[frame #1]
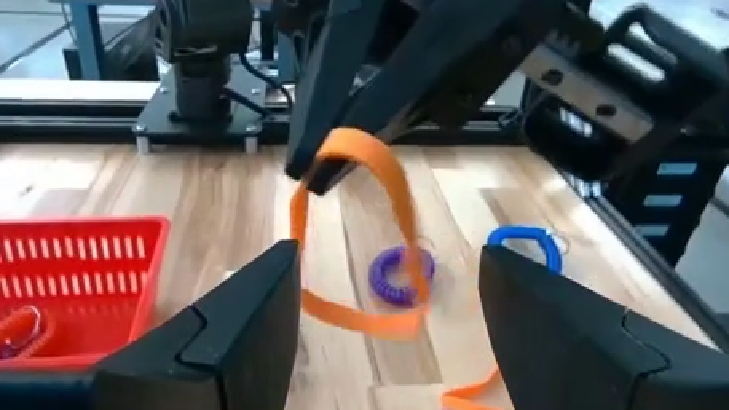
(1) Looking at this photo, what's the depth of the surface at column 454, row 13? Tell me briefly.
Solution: Roughly 0.13 m from the viewpoint.
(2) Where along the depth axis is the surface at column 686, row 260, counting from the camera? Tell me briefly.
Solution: It's about 1.92 m away.
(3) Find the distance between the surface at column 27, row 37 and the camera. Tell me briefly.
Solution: The camera is 3.12 m from the surface at column 27, row 37.
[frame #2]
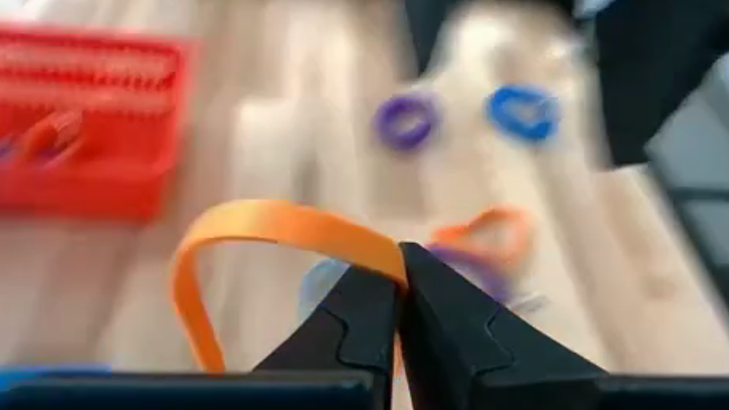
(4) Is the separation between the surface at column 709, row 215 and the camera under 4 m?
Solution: Yes.
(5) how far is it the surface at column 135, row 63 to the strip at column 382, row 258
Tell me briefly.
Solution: Estimated: 0.29 m.
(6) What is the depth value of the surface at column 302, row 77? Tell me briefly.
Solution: I'd say 0.41 m.
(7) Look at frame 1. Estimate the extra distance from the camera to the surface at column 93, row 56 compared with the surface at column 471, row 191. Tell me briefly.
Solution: Looks like 0.99 m.
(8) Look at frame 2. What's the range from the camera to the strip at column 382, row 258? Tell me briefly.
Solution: Maybe 0.09 m.
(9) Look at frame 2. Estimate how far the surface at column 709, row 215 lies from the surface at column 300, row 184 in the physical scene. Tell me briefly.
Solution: Looks like 1.85 m.
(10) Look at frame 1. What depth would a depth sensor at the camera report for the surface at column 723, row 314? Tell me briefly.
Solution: Estimated at 1.68 m.
